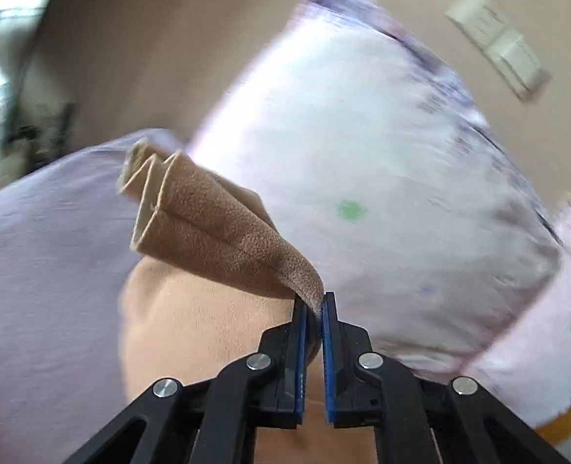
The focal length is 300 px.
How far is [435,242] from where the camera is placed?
0.289 meters

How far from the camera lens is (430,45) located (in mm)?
327

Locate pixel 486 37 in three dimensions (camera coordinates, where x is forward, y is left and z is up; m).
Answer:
(0.293, -0.280, 0.281)

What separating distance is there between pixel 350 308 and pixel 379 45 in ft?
0.973

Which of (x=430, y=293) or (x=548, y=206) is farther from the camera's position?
(x=548, y=206)

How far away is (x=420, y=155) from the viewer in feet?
0.908

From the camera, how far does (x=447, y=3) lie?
28.7 cm

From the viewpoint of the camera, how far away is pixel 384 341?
1.119 ft

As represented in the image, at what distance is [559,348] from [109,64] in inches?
38.62

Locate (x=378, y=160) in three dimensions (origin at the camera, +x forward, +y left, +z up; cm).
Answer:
(27.9, -9.0, 7.0)

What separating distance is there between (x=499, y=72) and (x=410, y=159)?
246 mm

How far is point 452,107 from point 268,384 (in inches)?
13.22

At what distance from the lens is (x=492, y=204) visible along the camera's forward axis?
28.0 centimetres

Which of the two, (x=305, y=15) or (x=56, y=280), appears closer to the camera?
(x=56, y=280)

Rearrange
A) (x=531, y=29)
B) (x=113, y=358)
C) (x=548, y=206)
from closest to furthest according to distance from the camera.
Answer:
(x=113, y=358), (x=531, y=29), (x=548, y=206)

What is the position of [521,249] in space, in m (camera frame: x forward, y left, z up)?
(0.299, -0.298, -0.025)

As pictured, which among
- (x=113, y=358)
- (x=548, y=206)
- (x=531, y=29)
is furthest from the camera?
(x=548, y=206)

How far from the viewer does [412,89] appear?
27.6 centimetres

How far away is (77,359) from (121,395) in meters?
0.039

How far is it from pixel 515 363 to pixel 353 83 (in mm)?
523

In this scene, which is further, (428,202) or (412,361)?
(412,361)

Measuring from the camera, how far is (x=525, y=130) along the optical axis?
0.341m

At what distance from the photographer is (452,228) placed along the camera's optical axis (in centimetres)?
28.5
